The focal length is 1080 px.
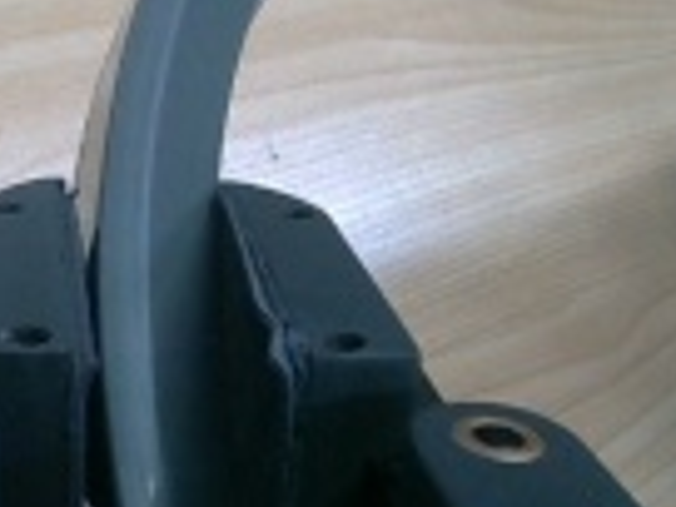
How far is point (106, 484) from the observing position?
8.5 cm

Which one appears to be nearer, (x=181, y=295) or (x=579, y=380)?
(x=181, y=295)

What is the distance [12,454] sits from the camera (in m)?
0.078

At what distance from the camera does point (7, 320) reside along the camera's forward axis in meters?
0.080

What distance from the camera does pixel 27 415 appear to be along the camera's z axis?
77mm

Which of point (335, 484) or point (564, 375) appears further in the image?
point (564, 375)

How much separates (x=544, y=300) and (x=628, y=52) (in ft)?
0.371

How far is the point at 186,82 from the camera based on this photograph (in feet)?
0.336

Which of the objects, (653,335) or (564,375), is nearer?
(564,375)

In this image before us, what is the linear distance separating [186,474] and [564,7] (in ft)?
1.092

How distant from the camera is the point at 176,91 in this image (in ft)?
0.332

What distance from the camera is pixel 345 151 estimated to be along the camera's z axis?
317mm

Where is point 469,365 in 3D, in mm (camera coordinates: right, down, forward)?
(33, 30, 305)

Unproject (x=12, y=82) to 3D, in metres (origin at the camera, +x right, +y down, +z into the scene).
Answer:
(-0.084, -0.045, 0.271)

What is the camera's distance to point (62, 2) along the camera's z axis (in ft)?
0.955

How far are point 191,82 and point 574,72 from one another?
0.293 meters

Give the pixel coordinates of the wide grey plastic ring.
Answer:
[171, 211]
